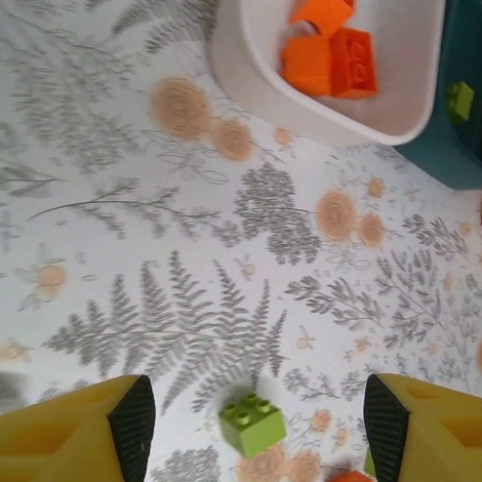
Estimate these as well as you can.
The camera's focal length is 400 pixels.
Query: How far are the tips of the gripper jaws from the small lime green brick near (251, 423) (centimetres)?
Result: 17.0
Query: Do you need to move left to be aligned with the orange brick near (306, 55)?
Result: no
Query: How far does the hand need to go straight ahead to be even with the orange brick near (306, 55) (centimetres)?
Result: 24.1
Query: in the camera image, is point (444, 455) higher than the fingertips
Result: no
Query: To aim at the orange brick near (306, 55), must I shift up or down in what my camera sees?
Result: up
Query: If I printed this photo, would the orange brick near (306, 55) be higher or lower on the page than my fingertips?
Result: higher
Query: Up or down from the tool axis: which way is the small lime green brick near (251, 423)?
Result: down
